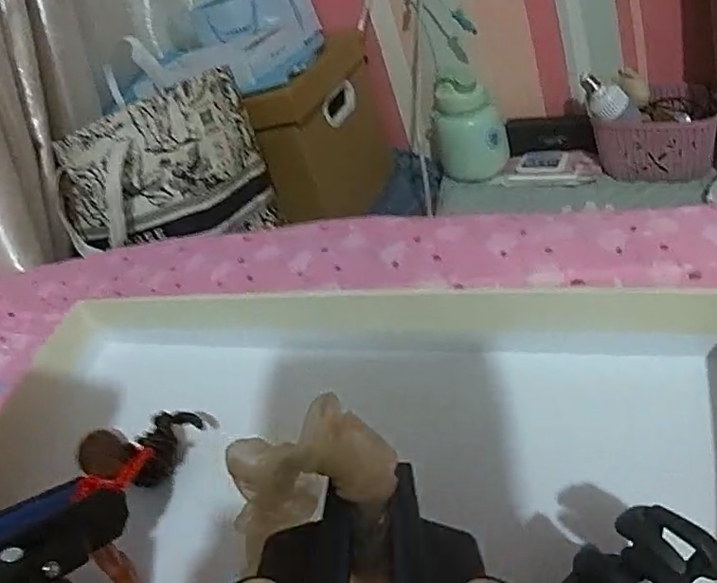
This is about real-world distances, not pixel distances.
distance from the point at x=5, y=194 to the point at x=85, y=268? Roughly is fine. 22 centimeters
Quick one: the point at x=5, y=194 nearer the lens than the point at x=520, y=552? No
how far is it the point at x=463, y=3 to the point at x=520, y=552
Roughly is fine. 81 centimeters
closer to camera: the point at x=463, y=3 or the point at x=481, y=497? The point at x=481, y=497
